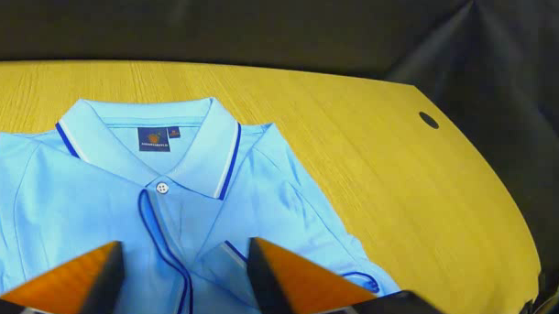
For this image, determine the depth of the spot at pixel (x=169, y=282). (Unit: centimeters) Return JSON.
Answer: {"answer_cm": 15.4}
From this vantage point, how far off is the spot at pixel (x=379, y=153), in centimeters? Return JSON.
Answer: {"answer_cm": 35.4}
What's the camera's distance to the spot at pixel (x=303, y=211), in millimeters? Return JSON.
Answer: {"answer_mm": 241}
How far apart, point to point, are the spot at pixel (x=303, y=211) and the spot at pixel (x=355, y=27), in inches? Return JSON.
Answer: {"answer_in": 12.8}
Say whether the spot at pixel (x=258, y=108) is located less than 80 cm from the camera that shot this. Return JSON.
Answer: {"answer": true}
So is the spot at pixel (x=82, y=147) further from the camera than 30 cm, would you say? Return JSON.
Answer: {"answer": false}
